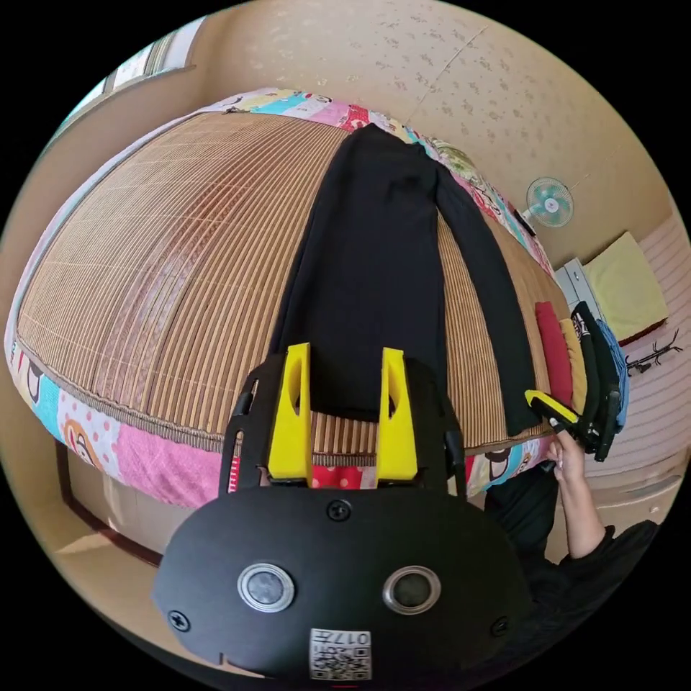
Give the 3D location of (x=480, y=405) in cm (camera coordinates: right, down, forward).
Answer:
(21.0, 8.4, 28.1)

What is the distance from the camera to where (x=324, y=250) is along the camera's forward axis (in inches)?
9.91

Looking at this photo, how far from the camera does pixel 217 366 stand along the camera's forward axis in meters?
0.171

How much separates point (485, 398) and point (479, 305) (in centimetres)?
19.3

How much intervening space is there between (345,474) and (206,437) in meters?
0.138

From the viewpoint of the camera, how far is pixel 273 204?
0.253 m

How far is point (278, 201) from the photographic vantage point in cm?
25.8

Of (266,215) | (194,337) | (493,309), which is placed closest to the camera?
(194,337)

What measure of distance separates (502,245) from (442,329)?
0.672m

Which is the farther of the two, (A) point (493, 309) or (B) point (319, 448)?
(A) point (493, 309)

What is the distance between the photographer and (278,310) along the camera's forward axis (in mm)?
207

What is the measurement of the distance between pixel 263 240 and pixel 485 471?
47.7 cm

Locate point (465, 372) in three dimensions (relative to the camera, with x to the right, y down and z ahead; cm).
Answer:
(18.1, 3.0, 28.8)

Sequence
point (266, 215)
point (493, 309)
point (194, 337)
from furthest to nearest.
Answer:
point (493, 309), point (266, 215), point (194, 337)

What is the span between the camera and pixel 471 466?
0.802 feet

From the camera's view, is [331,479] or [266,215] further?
[266,215]

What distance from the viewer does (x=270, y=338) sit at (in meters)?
0.195

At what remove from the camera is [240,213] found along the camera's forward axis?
0.228 meters

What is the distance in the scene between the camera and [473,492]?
0.249 meters

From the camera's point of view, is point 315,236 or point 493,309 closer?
point 315,236

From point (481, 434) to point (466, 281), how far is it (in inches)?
11.80

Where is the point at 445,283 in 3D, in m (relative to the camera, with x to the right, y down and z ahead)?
(0.176, -0.127, 0.335)

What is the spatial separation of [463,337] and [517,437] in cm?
23.9
